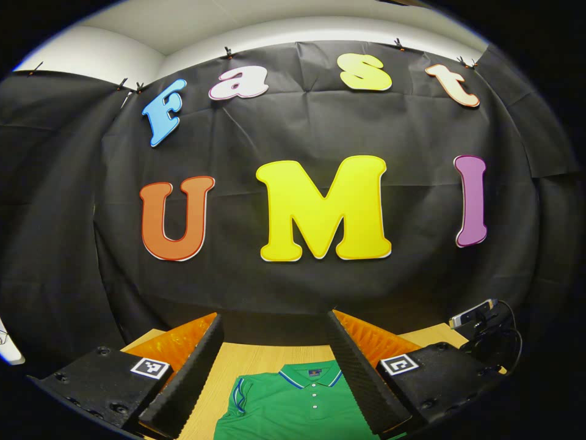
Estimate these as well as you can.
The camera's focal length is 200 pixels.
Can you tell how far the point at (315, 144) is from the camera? 44.1 cm
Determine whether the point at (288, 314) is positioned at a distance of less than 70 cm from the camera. yes
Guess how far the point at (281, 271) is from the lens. 46.4 cm
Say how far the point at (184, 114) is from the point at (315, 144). 43.5 cm
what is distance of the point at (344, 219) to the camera 44.5 cm
